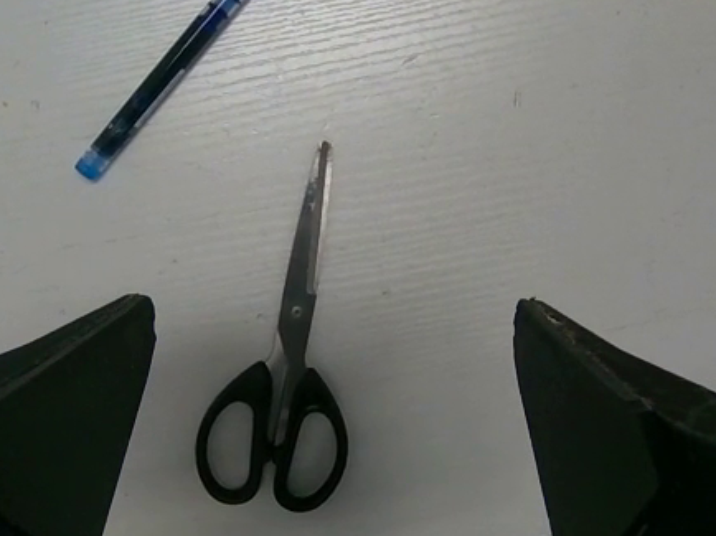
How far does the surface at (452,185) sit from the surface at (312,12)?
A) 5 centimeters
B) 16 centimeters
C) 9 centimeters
C)

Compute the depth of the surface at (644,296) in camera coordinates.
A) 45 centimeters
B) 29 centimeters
B)

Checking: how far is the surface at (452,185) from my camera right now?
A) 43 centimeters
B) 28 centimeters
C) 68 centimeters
B)

